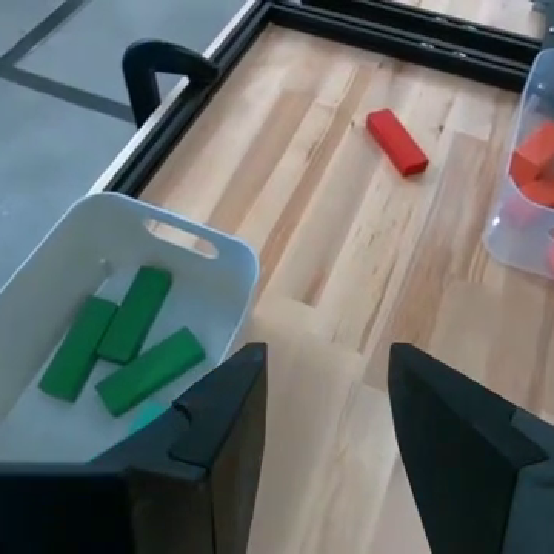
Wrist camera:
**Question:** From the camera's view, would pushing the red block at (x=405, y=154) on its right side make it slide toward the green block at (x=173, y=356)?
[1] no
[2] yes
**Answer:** [2]

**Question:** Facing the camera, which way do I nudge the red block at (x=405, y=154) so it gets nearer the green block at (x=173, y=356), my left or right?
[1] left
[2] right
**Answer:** [2]

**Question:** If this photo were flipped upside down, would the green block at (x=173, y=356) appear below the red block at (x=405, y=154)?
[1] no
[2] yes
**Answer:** [1]

